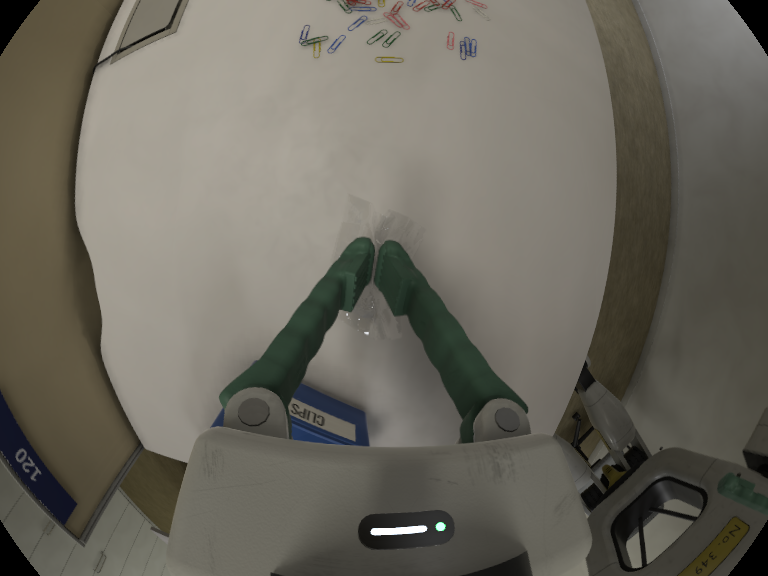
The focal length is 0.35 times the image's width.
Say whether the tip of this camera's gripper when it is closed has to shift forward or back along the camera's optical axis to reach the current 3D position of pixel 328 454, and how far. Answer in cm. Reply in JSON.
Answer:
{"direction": "back", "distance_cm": 12.6}

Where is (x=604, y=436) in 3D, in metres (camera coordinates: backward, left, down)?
(-0.507, -0.632, 0.425)

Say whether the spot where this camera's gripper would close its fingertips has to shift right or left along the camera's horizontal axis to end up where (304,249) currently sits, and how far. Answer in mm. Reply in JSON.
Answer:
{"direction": "left", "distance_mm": 67}

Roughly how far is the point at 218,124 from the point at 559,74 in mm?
390

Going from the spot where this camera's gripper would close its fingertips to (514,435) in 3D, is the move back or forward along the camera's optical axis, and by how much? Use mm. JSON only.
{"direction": "back", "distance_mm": 108}

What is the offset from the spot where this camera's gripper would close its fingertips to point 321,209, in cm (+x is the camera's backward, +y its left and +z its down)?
(-5.7, 5.0, -5.3)

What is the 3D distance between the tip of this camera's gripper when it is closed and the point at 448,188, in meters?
0.119

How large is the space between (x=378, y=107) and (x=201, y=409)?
0.414 metres

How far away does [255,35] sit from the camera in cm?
17.0

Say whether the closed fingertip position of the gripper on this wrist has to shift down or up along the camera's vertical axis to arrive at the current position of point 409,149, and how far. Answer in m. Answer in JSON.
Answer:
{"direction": "up", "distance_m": 0.109}

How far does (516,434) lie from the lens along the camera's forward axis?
0.068 m

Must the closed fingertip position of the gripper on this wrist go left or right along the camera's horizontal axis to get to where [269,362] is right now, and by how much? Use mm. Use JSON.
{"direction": "left", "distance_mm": 32}

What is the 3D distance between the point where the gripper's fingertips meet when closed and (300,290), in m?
0.108

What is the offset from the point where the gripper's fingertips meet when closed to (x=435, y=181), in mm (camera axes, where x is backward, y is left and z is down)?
(-59, -54, -81)

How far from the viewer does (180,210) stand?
0.215 meters

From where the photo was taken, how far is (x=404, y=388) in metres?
0.293

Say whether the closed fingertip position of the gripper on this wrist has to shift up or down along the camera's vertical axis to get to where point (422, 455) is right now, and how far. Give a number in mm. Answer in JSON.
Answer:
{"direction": "down", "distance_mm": 56}

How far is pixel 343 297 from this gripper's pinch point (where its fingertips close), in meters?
0.044

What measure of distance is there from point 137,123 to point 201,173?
0.439 feet

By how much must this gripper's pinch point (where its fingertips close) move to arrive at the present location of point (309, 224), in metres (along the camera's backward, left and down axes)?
(-0.060, 0.062, -0.040)
